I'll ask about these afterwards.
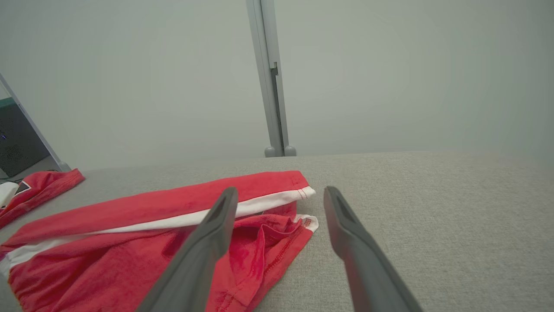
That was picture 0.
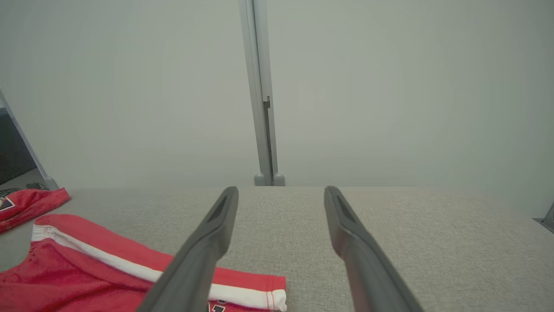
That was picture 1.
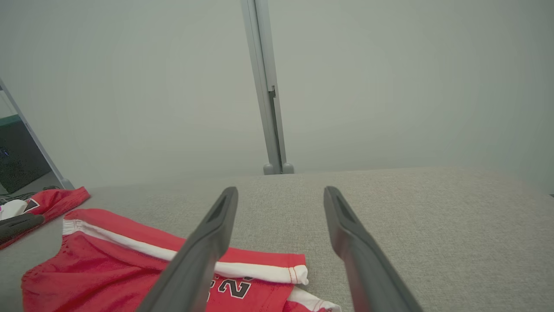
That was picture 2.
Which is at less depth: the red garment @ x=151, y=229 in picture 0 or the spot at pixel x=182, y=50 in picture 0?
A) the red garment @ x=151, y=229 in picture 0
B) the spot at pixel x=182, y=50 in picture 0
A)
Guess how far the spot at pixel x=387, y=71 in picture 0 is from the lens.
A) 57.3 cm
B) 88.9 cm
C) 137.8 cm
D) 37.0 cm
A)
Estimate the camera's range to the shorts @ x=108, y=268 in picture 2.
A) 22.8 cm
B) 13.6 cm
A)
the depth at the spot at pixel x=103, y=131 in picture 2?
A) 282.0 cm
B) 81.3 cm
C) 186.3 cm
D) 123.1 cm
B)
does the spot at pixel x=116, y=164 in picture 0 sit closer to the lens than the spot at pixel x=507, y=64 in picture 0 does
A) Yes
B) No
B)
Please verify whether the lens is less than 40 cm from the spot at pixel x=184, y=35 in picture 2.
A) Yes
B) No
B)
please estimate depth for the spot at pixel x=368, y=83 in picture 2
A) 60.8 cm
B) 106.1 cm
A)
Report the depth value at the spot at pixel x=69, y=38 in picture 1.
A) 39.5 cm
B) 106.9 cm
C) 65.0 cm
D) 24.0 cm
C)
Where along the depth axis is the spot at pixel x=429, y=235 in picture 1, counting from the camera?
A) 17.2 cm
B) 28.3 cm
B)
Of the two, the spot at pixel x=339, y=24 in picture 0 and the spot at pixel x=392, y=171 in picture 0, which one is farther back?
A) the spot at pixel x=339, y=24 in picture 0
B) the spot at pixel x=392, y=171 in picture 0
A)
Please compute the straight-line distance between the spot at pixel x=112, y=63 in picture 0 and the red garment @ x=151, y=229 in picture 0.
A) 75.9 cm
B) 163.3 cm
A)
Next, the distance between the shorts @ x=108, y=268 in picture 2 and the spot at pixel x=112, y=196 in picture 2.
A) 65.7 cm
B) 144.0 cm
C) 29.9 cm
C)
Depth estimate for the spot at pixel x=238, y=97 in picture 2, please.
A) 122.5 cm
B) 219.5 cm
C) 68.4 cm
C)
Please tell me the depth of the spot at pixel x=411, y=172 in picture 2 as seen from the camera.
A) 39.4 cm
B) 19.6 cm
A)
